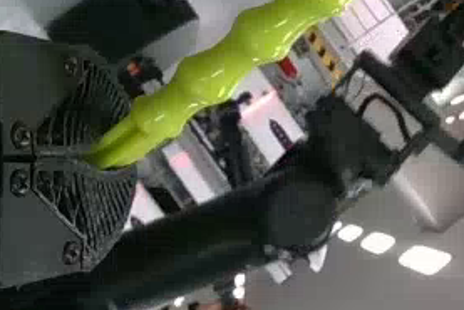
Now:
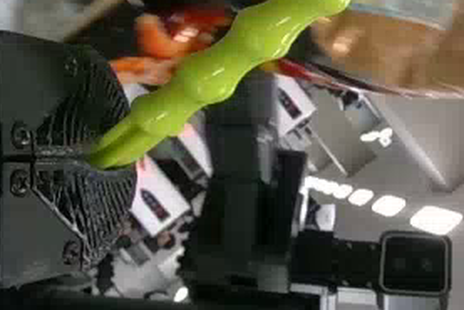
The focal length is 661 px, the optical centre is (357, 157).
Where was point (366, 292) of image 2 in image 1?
moved
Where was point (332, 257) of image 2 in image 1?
moved
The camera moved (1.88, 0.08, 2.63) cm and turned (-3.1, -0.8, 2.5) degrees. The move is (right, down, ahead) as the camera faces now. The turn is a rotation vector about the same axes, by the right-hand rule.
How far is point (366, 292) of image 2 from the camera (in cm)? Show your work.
Same point in image 1: it moved, so can't triangulate
Estimated depth ~ 38.8 cm
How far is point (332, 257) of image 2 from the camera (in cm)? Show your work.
Same point in image 1: it moved, so can't triangulate
Estimated depth ~ 40.0 cm
